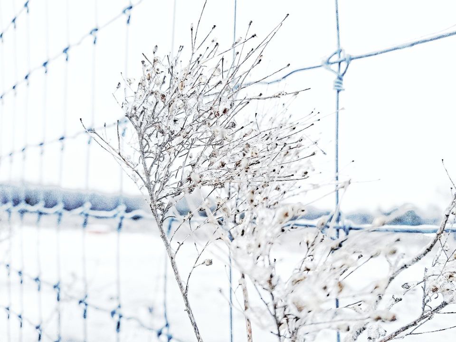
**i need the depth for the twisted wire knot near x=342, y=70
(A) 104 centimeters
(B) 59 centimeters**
(B)

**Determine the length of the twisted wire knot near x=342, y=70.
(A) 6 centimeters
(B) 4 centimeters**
(B)

